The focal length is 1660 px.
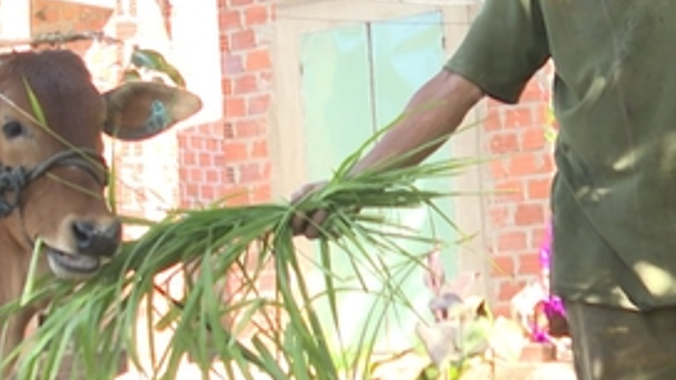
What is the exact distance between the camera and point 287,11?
10.9m

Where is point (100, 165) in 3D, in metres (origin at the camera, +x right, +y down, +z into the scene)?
(-0.56, -0.06, 3.92)

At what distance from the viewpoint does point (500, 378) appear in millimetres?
8881

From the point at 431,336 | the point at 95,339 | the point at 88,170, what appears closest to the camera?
the point at 95,339

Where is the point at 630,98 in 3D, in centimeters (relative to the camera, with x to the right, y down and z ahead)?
(59, -19, 339)

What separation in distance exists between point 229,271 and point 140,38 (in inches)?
325

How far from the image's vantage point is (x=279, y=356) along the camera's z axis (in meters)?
3.19

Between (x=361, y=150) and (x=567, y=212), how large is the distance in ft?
1.82

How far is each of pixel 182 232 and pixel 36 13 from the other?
1306 centimetres

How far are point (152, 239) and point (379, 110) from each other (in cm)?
723

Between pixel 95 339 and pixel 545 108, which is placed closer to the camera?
pixel 95 339

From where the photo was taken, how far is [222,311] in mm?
3078

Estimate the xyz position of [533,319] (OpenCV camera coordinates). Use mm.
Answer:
(1070, 711, 9216)

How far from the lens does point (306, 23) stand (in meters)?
10.8

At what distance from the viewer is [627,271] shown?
3.41m

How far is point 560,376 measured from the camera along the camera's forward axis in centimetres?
869

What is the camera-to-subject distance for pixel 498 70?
3.59 meters

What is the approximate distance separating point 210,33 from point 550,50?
15.1m

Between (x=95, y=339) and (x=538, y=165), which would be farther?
(x=538, y=165)

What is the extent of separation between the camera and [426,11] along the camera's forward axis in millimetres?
10344

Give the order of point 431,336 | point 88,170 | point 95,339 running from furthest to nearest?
point 431,336 → point 88,170 → point 95,339

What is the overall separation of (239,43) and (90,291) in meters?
7.93

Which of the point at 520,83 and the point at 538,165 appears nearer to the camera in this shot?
the point at 520,83
